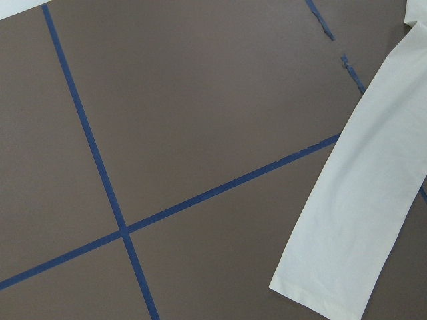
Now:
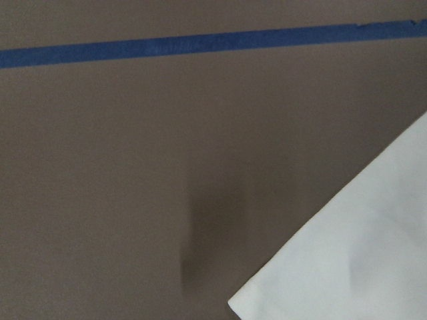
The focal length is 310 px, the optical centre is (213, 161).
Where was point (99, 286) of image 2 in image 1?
[215, 298]
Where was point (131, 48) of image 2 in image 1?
[196, 199]
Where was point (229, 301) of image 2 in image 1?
[269, 286]
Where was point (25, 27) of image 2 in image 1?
[154, 204]
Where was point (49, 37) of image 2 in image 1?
[164, 205]
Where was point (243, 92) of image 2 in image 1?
[244, 201]
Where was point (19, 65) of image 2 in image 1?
[156, 220]
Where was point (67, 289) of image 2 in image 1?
[203, 304]
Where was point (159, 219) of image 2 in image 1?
[229, 262]
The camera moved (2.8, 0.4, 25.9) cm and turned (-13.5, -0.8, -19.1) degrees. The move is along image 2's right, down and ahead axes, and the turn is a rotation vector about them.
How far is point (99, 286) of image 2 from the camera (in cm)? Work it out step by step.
Same point in image 1: (215, 298)
Lens distortion: small
Without the rotation = (215, 298) rotated by (13.5, 0.8, 19.1) degrees = (189, 213)
Disparity in x = 189 − 99 = 90 px
Pixels from centre = 189 − 213 = -24 px
Depth = (focal length × move right − pixels from centre × move ahead) ÷ disparity = (310 × 2.8 − (-24) × 25.9) ÷ 90 = (868 − (-621.6)) ÷ 90 = 1489.6 ÷ 90 = 16.6 cm
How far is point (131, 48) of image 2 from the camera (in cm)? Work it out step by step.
Same point in image 1: (196, 199)
Lens distortion: small
Without the rotation = (196, 199) rotated by (13.5, 0.8, 19.1) degrees = (201, 120)
Disparity in y = 120 − 48 = 72 px
Pixels from centre = 120 − 161 = -41 px
Depth = (focal length × move down − pixels from centre × move ahead) ÷ disparity = (310 × 0.4 − (-41) × 25.9) ÷ 72 = (124 − (-1061.9)) ÷ 72 = 1185.9 ÷ 72 = 16.5 cm
